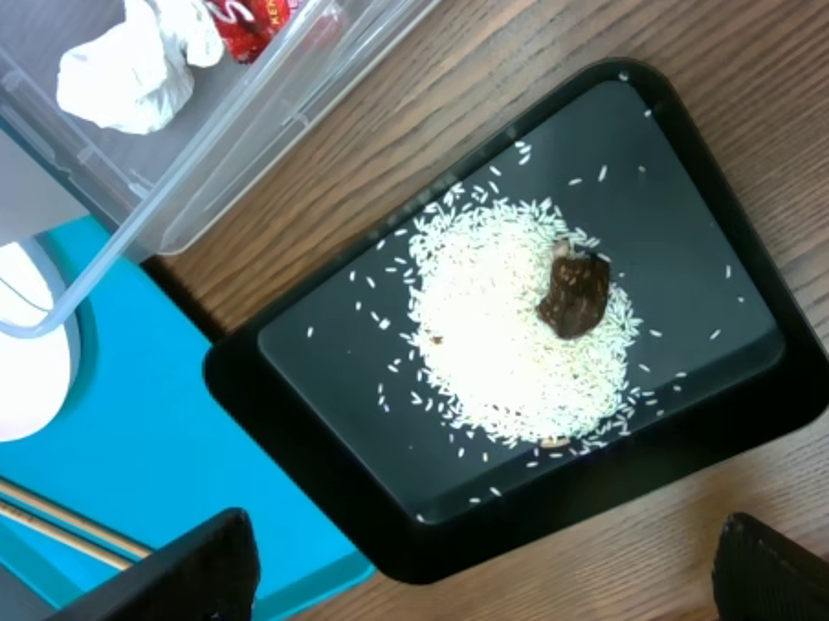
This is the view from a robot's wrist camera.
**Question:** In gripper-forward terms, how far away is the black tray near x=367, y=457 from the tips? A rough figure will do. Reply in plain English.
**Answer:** Depth-wise, along the approach, the black tray near x=367, y=457 lies in front of the fingers by 9 in.

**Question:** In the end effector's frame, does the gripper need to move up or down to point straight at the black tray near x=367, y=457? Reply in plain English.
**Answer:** To aim directly at the black tray near x=367, y=457, the end effector must shift, in its own frame, down.

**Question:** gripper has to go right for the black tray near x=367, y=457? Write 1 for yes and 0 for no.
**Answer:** 0

